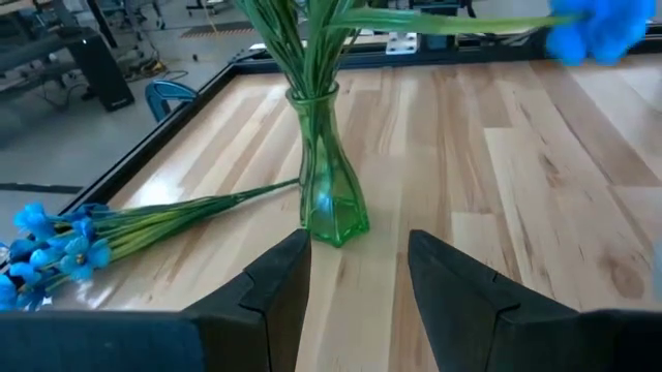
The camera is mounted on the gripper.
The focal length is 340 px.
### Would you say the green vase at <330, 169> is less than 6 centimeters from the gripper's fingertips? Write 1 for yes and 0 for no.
0

